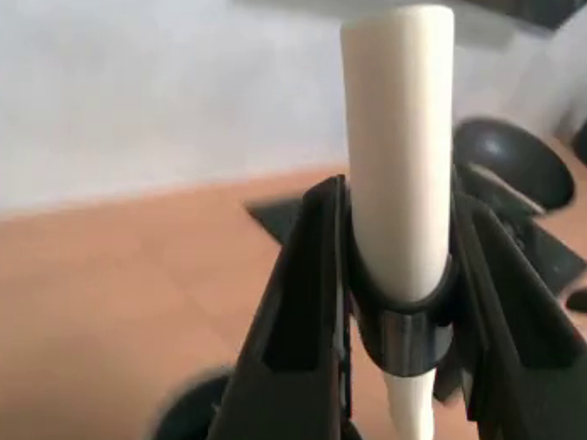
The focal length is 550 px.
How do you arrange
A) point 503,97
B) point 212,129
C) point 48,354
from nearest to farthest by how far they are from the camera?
1. point 48,354
2. point 212,129
3. point 503,97

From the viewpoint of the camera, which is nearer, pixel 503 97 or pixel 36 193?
pixel 36 193

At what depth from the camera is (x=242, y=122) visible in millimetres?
846

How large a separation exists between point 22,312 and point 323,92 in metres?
0.539

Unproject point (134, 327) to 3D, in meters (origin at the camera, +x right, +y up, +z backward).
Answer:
(-0.172, -0.118, -0.626)

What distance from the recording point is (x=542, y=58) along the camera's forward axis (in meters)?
1.286

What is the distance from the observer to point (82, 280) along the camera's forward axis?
25.73 inches

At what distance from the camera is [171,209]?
83.0cm

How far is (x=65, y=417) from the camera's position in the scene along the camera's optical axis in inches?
20.11

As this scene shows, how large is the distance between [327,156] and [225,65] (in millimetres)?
323

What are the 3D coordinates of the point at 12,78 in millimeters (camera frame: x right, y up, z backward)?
(-294, 149, -619)

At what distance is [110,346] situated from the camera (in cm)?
59.4

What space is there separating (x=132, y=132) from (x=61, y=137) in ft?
0.284

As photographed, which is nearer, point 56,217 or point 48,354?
point 48,354

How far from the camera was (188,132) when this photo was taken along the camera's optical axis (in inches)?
31.50

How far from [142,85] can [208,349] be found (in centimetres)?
33.4

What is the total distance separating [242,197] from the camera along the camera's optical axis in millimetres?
884

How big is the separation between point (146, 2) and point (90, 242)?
0.956 ft

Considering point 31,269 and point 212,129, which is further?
point 212,129

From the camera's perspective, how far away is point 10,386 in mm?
517

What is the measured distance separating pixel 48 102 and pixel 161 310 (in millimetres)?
270

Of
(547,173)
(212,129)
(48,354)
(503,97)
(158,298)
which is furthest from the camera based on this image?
(503,97)

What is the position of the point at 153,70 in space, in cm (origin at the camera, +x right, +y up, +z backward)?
(-16.9, 18.4, -70.4)
